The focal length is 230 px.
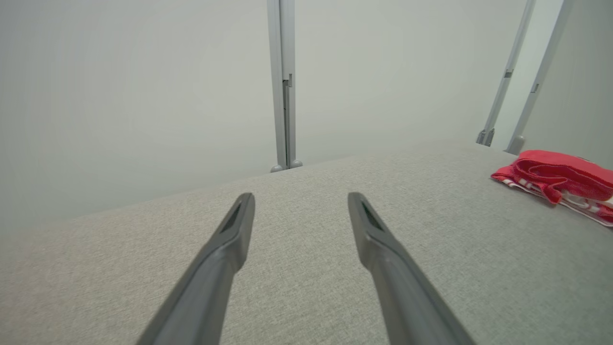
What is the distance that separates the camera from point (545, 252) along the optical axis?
24.4cm

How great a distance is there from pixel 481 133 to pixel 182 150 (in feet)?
4.277

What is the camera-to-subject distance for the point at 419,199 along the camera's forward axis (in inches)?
12.90

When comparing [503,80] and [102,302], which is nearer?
[102,302]

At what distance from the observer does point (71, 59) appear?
17.24 inches

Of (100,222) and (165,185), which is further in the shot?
(165,185)

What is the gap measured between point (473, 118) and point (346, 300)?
47.33 inches

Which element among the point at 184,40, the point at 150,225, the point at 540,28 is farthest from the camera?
the point at 540,28

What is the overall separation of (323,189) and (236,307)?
0.683ft

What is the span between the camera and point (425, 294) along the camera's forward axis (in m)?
0.059

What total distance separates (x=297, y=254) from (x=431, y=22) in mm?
886

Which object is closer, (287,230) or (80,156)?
(287,230)

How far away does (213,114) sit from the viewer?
60.1 cm

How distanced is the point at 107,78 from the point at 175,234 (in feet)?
1.423

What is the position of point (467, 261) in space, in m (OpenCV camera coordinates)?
(0.163, 0.079, 0.233)

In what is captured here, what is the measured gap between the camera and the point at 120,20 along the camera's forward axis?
0.445 metres

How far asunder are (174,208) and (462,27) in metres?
1.056

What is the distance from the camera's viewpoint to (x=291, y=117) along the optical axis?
2.315 feet

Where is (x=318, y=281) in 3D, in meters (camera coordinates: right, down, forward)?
(0.012, 0.090, 0.215)

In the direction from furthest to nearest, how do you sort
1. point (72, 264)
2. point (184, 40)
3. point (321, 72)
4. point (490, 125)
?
point (490, 125), point (321, 72), point (184, 40), point (72, 264)

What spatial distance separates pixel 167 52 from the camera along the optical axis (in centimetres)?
50.2

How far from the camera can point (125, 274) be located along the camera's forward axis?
225 millimetres

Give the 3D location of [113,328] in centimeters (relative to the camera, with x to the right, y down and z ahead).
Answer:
(-15.3, 11.6, 17.9)
